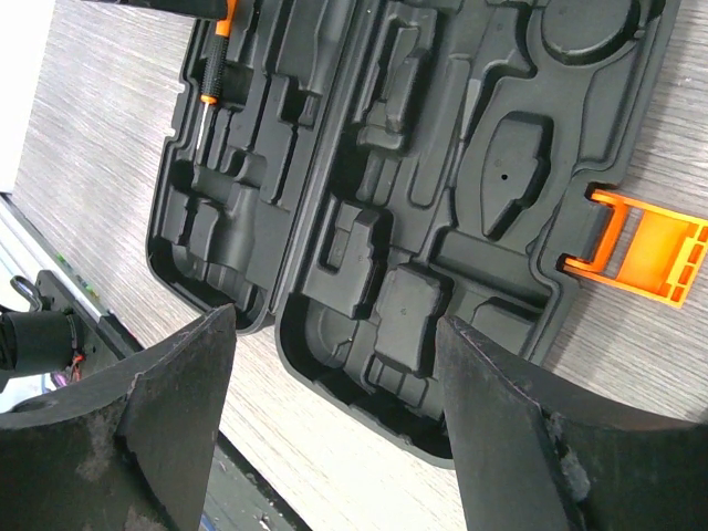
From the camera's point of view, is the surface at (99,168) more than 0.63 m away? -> no
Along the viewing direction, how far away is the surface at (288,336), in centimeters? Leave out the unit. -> 29.3
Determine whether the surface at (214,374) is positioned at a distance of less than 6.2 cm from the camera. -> no
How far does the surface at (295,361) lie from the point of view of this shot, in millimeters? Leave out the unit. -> 288
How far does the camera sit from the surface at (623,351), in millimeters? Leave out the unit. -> 212
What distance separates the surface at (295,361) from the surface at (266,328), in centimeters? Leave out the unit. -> 6.0
